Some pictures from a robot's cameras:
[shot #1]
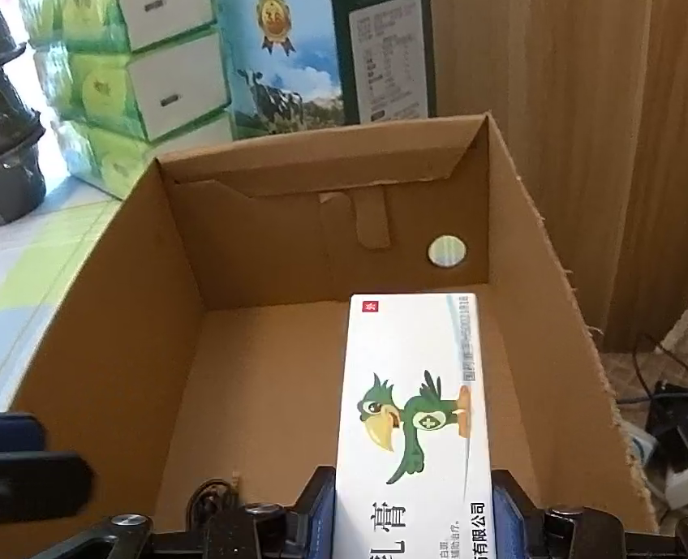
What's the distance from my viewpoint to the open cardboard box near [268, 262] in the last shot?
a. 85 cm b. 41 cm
b.
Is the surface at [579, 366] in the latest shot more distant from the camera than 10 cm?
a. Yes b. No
a.
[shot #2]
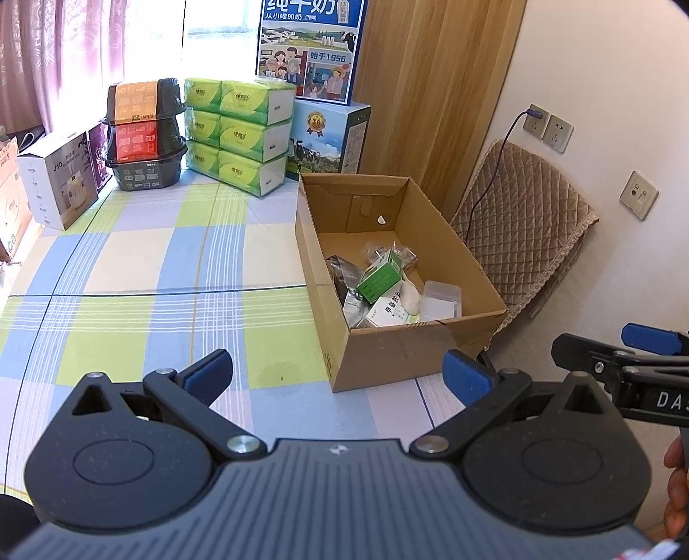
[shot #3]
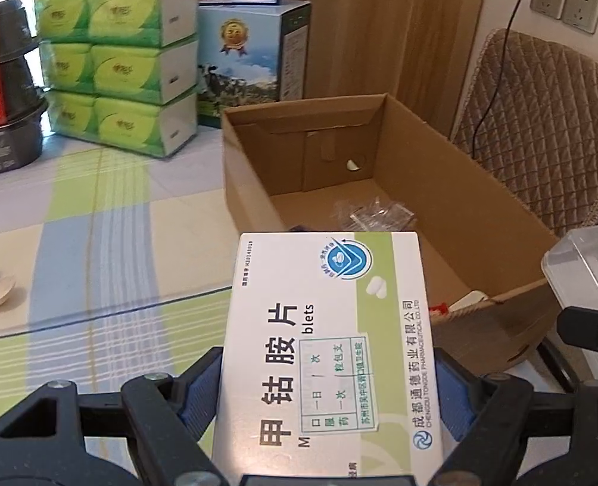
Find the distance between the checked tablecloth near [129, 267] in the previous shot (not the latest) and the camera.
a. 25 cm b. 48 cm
b.
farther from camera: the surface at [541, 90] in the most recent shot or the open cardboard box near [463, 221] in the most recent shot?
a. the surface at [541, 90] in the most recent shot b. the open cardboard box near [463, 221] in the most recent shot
a.
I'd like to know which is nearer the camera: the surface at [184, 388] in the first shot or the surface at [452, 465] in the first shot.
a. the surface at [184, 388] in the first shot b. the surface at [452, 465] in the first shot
b.
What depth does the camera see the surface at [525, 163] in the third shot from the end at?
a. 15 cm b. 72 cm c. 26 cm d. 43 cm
b.
